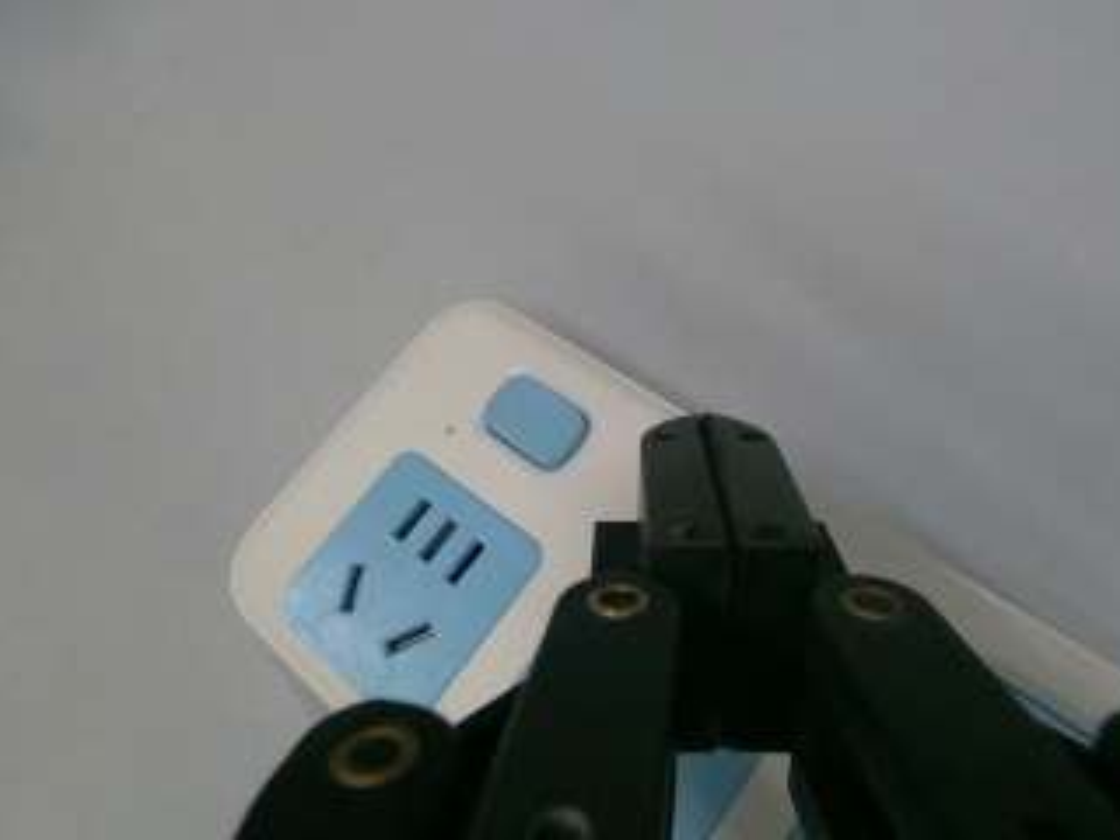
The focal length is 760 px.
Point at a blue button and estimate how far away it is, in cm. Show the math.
Pixel: (533, 418)
Edges: (516, 451), (555, 392)
Size in the image = sqrt((555 - 516)^2 + (451 - 392)^2) = 71 px
Physical size: about 1.2 cm
Distance = focal length * physical size / size in the image = 760 * 1.2 / 71 = 12.8 cm
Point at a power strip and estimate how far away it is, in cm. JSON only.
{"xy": [414, 551], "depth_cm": 12.4}
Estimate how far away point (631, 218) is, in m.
0.18
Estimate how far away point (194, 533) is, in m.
0.17
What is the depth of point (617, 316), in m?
0.17
